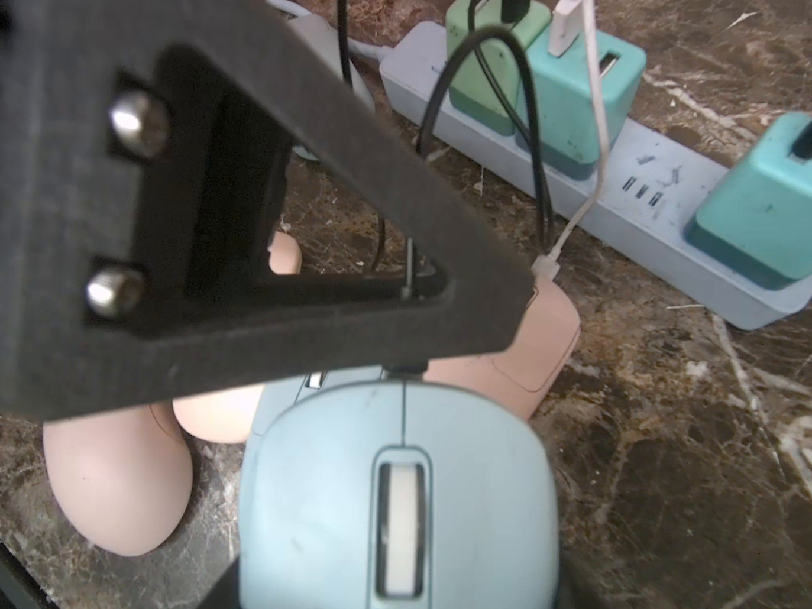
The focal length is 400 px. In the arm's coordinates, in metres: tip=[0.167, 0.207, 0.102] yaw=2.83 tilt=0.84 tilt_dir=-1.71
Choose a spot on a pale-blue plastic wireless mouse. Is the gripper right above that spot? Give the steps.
Pale-blue plastic wireless mouse: pixel (396, 525)
Where the gripper would land: (400, 552)
Error right in the image ≈ 0.006 m
Error up in the image ≈ 0.008 m
Image right, in the arm's axes = (cos(yaw), sin(yaw)) = (cos(2.83), sin(2.83)) = (-0.952, 0.307)
Image up, in the arm's axes = (-sin(yaw), cos(yaw)) = (-0.307, -0.952)
Move = error right × image right + error up × image up = 0.006 × (-0.952, 0.307) + 0.008 × (-0.307, -0.952) = (-0.008, -0.006) m
New position = tip + move = (0.167, 0.207) + (-0.008, -0.006) = (0.159, 0.201) m
Distance to move = √((-0.008)² + (-0.006)²) = 0.010 m
Lined up (within 0.02 m)? 0.010 < 0.02, so yes
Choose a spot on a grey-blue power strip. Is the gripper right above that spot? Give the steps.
Grey-blue power strip: pixel (650, 174)
Where the gripper would land: (400, 552)
Error right in the image ≈ 0.103 m
Error up in the image ≈ 0.138 m
Image right, in the arm's axes = (cos(yaw), sin(yaw)) = (cos(2.83), sin(2.83)) = (-0.952, 0.307)
Image up, in the arm's axes = (-sin(yaw), cos(yaw)) = (-0.307, -0.952)
Move = error right × image right + error up × image up = 0.103 × (-0.952, 0.307) + 0.138 × (-0.307, -0.952) = (-0.140, -0.100) m
New position = tip + move = (0.167, 0.207) + (-0.140, -0.100) = (0.027, 0.107) m
Distance to move = √((-0.140)² + (-0.100)²) = 0.172 m
Lined up (within 0.02 m)? 0.172 ≥ 0.02, so no
